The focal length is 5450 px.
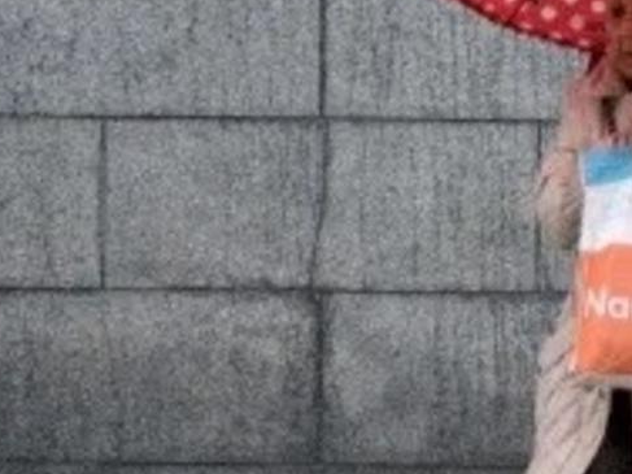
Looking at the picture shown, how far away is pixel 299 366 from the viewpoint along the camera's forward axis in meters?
14.0

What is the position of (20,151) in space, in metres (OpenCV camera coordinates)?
(-0.76, -0.22, 14.00)

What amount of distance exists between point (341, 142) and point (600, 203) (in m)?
3.48

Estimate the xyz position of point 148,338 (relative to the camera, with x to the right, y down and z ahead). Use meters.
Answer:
(-0.43, 0.26, 14.02)

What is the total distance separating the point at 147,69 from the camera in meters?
14.0

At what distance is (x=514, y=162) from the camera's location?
46.1 feet

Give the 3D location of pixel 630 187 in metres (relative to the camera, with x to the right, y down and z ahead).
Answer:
(0.61, -0.10, 10.57)

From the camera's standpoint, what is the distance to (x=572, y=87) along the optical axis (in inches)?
426

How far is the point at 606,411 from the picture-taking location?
423 inches

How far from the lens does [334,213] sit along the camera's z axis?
14.0 meters

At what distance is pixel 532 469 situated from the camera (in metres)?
10.9

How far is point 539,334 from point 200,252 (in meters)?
0.90

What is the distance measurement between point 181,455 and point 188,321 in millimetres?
343

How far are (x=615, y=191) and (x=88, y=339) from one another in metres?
3.64

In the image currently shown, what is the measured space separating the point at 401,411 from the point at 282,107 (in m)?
0.84

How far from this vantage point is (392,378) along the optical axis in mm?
14030

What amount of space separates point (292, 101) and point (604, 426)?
3.41m

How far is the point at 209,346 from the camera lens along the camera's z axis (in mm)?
14017
